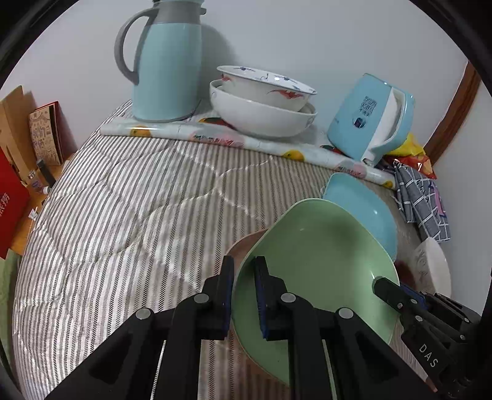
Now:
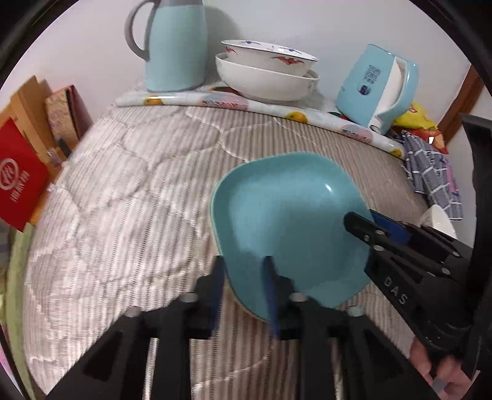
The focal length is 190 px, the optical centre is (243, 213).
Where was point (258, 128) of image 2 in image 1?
[255, 169]
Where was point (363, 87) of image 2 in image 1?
[358, 119]
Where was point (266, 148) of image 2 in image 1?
[265, 194]
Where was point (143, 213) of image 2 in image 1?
[137, 273]
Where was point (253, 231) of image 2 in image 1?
hidden
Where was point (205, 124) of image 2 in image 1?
[199, 164]
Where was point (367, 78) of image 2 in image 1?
[362, 110]
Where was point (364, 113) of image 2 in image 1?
[358, 146]
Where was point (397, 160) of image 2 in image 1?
[388, 191]
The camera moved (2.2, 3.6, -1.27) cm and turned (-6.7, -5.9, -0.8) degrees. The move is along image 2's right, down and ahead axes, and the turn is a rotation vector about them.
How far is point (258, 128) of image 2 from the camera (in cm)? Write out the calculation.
Match in image 1: (255, 169)
Lens distortion: too large to triangulate
Depth by eye ≈ 26.3 cm
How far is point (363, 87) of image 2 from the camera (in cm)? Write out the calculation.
Match in image 1: (358, 119)
Lens distortion: too large to triangulate
Depth by eye ≈ 25.6 cm
